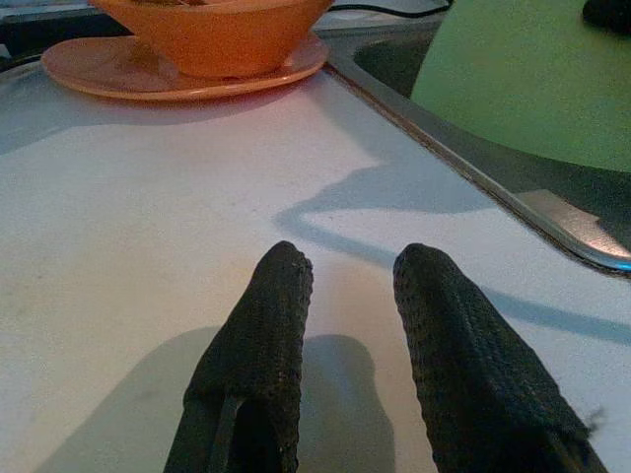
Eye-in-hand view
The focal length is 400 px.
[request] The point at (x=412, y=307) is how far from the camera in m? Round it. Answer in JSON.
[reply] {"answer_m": 0.09}
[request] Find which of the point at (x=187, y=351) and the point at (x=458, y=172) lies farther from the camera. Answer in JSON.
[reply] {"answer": "point at (x=458, y=172)"}
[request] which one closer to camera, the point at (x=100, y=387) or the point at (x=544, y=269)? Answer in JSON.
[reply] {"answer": "point at (x=100, y=387)"}
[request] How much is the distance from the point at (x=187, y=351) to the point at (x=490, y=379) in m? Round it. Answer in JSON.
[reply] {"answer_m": 0.09}
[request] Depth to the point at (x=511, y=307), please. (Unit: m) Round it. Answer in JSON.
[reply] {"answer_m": 0.12}
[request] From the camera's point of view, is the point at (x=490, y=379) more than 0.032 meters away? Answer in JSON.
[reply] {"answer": true}
